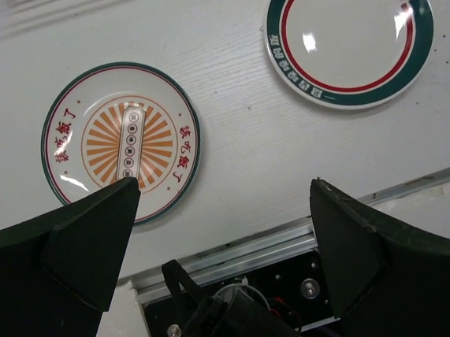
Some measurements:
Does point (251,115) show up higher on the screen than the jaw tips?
yes

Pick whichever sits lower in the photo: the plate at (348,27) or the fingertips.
the fingertips

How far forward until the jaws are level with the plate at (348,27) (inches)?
9.6

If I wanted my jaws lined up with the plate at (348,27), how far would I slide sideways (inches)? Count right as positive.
5.2

